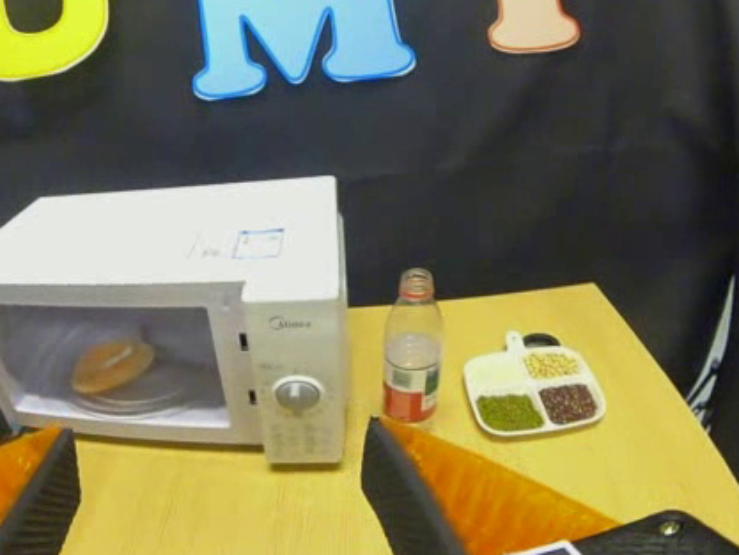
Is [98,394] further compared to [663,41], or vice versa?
[663,41]

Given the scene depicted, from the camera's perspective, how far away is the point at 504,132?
2.717 feet

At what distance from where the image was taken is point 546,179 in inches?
33.89

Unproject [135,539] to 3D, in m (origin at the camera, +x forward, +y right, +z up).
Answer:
(0.457, -0.199, -0.294)

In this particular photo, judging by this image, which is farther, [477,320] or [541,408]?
[477,320]

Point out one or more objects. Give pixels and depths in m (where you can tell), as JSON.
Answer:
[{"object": "bottle", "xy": [413, 350], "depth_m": 0.542}, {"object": "microwave", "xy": [176, 312]}, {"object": "plate", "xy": [133, 392], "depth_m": 0.599}]

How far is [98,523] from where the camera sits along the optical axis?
1.536 feet

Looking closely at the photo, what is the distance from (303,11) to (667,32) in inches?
23.82

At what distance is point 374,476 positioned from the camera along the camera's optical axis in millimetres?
147

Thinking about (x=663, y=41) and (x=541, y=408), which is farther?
(x=663, y=41)

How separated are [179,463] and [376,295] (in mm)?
458

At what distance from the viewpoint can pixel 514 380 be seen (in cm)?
65.7

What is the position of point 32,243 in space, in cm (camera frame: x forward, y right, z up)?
(53.2, -36.0, 3.3)

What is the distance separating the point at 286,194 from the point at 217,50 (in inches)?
11.62

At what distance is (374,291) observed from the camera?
91.4 centimetres

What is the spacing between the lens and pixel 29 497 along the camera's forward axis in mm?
100

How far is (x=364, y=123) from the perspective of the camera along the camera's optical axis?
80.4 centimetres

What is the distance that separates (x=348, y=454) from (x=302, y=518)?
0.334 feet
